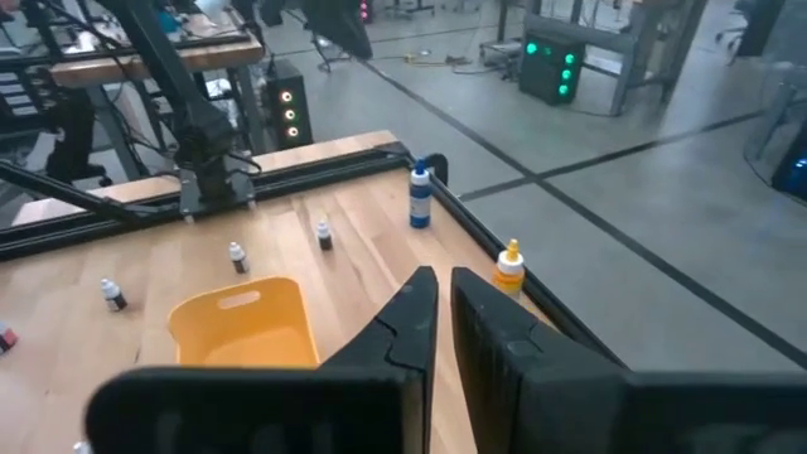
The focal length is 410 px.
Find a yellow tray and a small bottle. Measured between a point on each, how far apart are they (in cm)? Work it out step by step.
Yellow tray: at (240, 327), depth ≈ 48.7 cm
Small bottle: at (419, 182), depth ≈ 63.7 cm
Difference in the image plane ≈ 28.9 cm
Depth difference = 63.7 - 48.7 = 15.0 cm
Straight-line distance = √(difference in the image plane² + depth difference²) = √(28.9² + 15.0²) = 32.6 cm
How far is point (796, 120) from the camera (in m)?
2.283
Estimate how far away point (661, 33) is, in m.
3.229
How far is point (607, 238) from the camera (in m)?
1.931
